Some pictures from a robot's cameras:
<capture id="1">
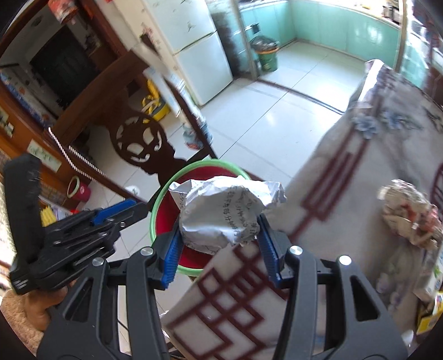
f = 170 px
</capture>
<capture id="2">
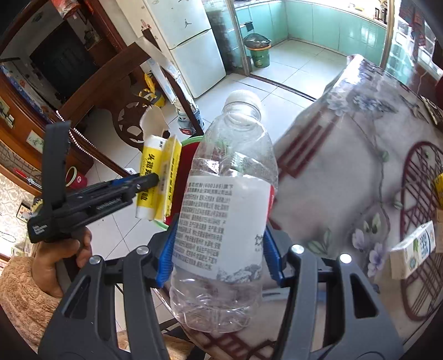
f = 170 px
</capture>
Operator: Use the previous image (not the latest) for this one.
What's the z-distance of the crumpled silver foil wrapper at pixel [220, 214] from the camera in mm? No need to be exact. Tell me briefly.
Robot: Depth: 99 millimeters.
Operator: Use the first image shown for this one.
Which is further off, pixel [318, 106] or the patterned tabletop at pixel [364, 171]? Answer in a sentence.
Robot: Pixel [318, 106] is the farther one.
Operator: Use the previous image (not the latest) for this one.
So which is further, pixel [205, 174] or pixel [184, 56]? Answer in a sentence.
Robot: Pixel [184, 56], it's more distant.
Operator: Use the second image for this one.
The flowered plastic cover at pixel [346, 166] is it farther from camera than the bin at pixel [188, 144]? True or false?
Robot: false
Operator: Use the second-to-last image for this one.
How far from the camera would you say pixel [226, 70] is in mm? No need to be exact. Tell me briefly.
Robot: Roughly 1472 millimeters from the viewpoint.
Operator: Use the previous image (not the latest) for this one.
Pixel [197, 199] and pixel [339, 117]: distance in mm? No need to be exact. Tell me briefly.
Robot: ~1435 millimeters
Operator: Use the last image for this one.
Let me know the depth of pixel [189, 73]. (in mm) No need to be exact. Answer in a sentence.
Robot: I'd estimate 1370 millimeters.
